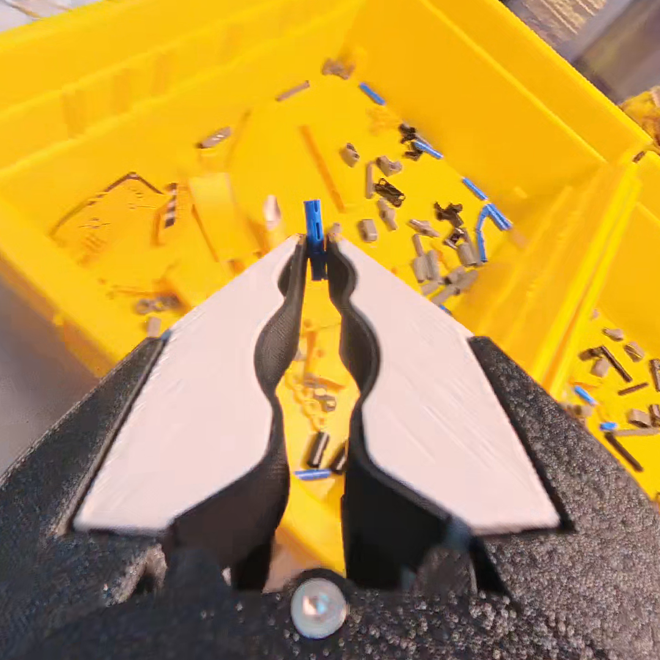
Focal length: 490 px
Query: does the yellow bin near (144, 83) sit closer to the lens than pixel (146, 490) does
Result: no
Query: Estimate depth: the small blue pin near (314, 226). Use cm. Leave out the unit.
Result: 13.9
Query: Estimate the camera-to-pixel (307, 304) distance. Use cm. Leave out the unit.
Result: 25.5
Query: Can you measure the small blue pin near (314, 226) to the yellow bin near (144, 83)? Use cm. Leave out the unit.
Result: 13.4
